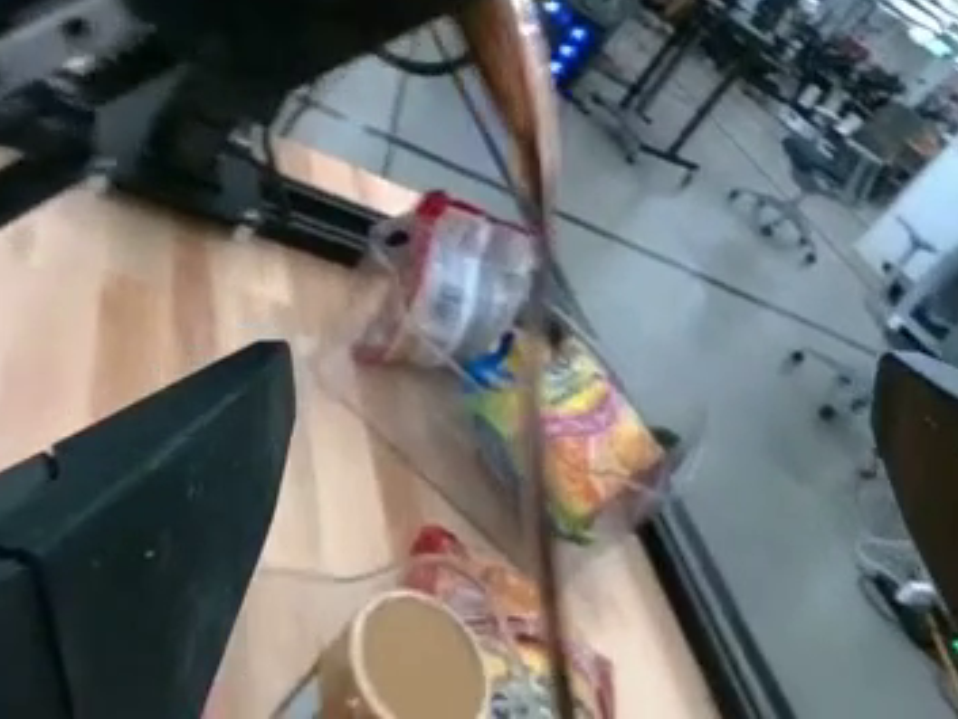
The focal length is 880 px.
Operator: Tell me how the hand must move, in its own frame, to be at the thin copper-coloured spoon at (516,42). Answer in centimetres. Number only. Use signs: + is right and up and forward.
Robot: [-0.9, 3.4, 5.4]
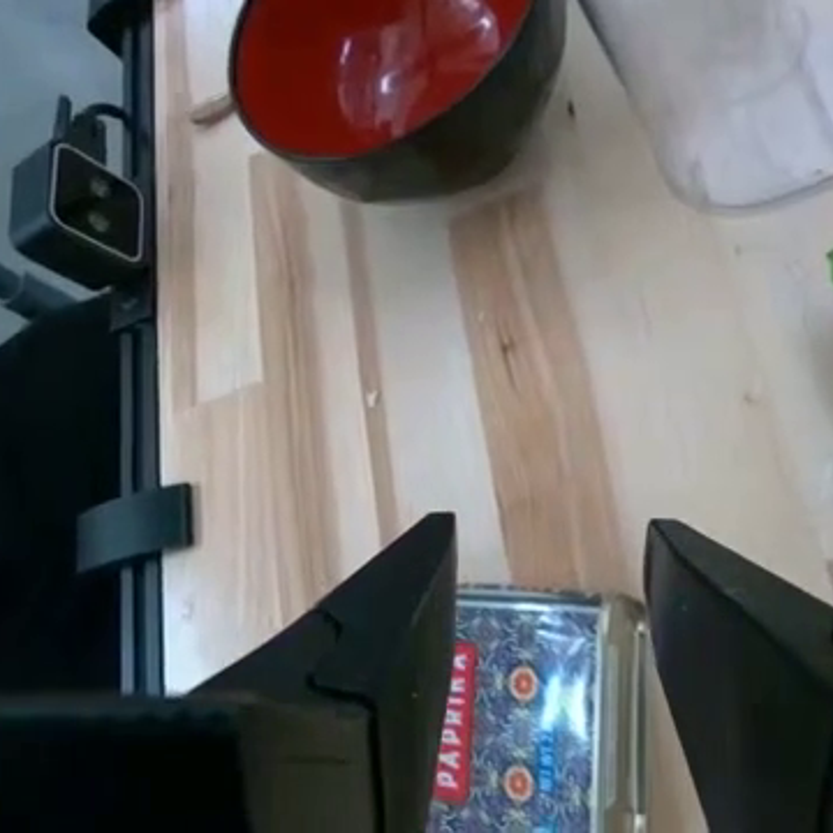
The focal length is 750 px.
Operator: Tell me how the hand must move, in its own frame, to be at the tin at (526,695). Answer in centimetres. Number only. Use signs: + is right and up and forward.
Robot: [0.0, -7.1, 5.1]
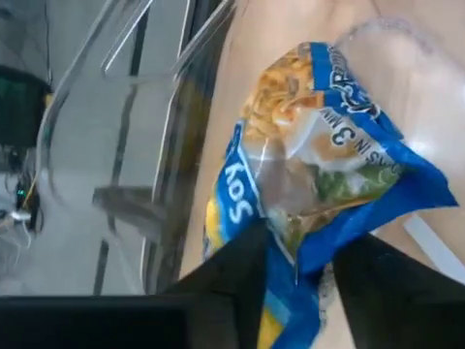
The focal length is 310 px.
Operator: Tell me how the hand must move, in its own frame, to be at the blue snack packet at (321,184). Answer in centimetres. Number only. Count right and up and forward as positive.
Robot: [0.3, 2.3, -1.4]
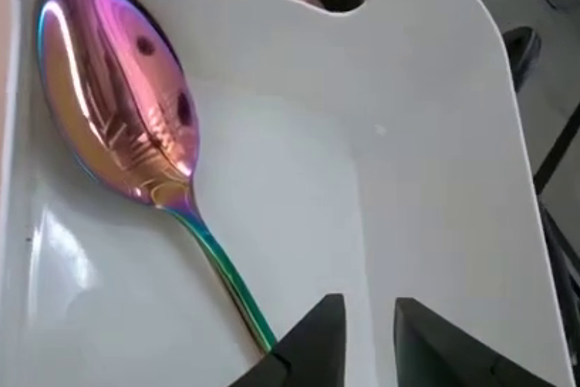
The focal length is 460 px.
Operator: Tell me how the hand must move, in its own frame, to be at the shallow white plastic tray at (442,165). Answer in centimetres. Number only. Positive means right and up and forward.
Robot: [3.0, 2.1, 6.7]
